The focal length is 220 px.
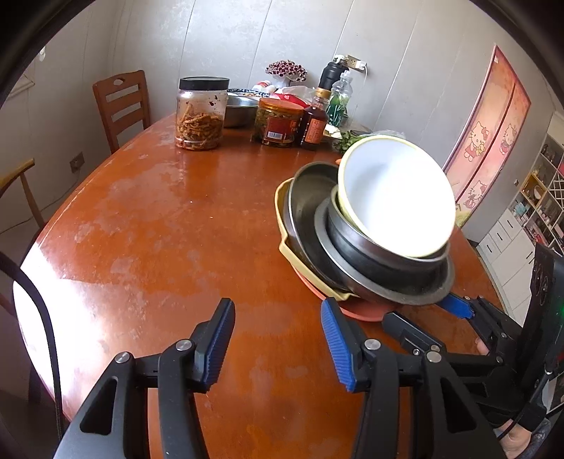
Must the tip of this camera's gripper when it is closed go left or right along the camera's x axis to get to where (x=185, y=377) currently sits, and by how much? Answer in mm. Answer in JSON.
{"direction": "left", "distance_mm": 33}

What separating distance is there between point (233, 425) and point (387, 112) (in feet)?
4.91

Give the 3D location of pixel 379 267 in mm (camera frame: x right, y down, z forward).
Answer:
(70, 15, 141)

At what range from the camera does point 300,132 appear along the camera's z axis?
452 millimetres

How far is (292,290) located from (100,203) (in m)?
0.28

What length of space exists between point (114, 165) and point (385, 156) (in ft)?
1.34

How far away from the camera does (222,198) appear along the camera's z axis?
0.27m

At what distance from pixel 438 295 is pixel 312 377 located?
0.391 ft

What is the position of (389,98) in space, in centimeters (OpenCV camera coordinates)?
(66.4, -89.5, 95.6)

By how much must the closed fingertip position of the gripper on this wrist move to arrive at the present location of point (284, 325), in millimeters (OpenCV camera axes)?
(4, 33, 47)

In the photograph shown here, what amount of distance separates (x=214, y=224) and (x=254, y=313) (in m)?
0.12

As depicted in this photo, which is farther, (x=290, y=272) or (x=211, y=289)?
(x=290, y=272)

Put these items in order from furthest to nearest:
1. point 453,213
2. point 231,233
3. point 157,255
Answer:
point 231,233 > point 157,255 > point 453,213

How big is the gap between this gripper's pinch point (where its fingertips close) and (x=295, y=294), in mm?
73

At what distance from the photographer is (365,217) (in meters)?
0.16

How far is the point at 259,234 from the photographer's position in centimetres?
24.4

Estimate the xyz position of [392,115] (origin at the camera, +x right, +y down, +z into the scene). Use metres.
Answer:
(0.707, -0.819, 1.043)

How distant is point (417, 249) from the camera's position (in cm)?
14.0

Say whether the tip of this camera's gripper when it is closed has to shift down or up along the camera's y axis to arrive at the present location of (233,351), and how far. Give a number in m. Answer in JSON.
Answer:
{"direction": "down", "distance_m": 0.047}

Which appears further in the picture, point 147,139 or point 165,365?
point 147,139

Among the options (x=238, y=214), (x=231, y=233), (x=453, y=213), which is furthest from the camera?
(x=238, y=214)

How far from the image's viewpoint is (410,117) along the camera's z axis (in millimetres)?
1033

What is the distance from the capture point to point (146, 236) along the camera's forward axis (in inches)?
8.00

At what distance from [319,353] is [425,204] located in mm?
159

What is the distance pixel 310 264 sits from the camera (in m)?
0.17

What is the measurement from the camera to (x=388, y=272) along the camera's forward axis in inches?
5.51

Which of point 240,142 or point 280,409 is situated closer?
point 280,409
